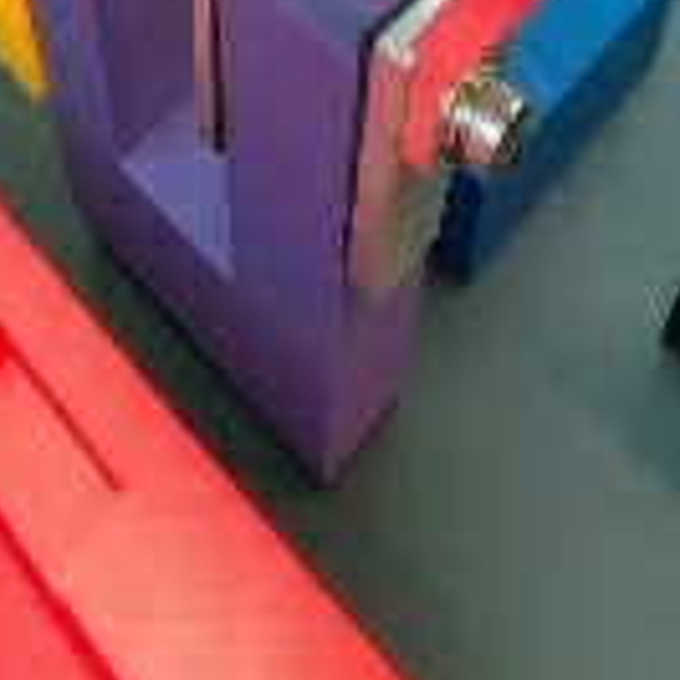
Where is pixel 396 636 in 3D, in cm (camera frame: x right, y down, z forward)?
(1.2, 5.0, 18.1)

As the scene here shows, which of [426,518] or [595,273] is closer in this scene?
[426,518]

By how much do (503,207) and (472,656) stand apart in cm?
9.1

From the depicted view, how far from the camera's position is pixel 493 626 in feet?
0.601

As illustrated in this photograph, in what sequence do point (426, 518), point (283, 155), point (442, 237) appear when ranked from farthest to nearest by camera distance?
point (442, 237) → point (426, 518) → point (283, 155)

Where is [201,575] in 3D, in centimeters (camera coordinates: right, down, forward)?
(-2.3, 2.9, 12.9)

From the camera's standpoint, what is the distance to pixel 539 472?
7.92 inches

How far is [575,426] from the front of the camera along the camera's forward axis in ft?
0.681

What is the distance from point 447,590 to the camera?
18.6 cm

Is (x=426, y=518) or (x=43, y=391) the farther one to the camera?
(x=426, y=518)

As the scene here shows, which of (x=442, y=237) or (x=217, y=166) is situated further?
(x=442, y=237)

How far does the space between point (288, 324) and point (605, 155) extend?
0.412 ft

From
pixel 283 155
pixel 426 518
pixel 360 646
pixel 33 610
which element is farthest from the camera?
pixel 426 518

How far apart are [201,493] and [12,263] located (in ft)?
0.188

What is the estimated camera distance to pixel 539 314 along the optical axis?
0.223 metres

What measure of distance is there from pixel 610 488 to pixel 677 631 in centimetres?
2.8

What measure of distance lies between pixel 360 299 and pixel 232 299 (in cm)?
3.9

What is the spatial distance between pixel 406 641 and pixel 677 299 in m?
0.096

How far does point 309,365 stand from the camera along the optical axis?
7.00 inches

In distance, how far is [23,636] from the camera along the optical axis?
0.553ft

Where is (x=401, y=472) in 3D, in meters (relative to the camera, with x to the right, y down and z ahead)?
(0.015, 0.025, 0.200)

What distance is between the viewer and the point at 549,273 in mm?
230

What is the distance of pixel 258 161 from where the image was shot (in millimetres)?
154
